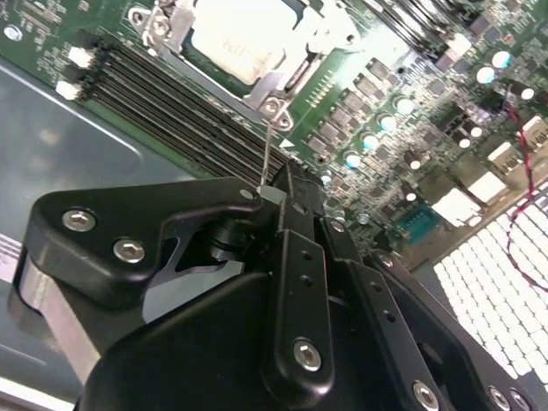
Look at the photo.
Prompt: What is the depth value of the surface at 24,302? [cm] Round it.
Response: 8 cm

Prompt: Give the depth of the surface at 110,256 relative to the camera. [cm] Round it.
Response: 7 cm

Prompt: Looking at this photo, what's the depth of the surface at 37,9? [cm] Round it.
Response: 18 cm

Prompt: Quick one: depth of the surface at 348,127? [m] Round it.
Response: 0.20 m

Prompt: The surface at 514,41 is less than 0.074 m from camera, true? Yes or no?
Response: no

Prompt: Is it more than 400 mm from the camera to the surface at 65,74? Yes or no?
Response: no

